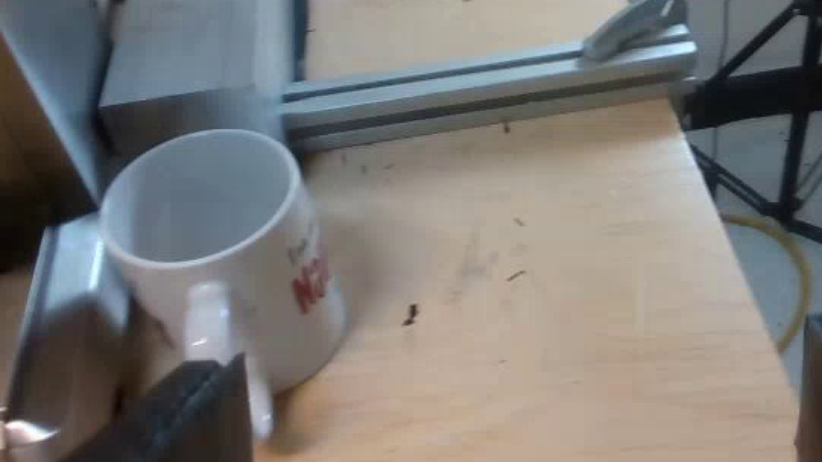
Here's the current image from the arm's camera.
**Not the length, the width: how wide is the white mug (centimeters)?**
7.7cm.

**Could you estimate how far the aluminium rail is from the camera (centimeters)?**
52.1cm.

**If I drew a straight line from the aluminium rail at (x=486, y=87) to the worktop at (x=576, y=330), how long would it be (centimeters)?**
15.9cm.

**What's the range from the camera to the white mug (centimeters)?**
37.7cm.

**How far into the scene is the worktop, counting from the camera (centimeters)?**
43.0cm.

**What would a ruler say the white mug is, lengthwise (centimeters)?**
12.1cm.

